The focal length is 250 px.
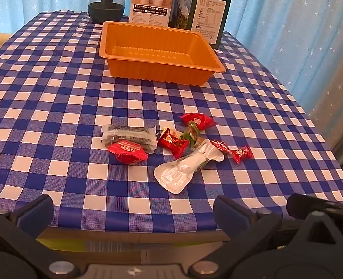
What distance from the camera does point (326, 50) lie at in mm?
1005

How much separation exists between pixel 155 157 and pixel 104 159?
0.254 ft

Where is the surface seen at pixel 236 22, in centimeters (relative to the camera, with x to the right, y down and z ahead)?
(30.6, -51.1, 97.6)

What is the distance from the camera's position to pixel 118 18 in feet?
2.515

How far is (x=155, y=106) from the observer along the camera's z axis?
47.1cm

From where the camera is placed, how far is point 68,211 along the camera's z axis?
266mm

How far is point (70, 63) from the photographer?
52.6 cm

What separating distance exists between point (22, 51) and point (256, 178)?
0.618 meters

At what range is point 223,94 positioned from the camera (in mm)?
566

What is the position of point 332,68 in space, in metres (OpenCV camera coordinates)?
(0.889, -0.369, 1.078)

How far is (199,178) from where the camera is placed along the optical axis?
14.41 inches

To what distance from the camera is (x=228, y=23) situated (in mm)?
982

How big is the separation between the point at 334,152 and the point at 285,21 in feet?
2.716

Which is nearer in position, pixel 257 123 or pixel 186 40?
pixel 257 123

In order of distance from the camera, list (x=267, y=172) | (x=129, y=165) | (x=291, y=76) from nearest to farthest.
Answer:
(x=129, y=165) → (x=267, y=172) → (x=291, y=76)

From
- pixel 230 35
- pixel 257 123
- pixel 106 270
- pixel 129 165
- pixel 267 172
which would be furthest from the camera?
pixel 230 35

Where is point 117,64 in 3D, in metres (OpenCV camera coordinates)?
(-0.108, -0.154, 0.475)

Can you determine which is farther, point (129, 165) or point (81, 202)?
point (129, 165)

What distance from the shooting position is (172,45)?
649 mm

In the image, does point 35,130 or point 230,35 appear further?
point 230,35

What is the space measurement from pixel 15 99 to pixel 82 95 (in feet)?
0.438

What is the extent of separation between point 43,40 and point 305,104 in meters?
1.318

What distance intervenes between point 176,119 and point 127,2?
71.0 cm
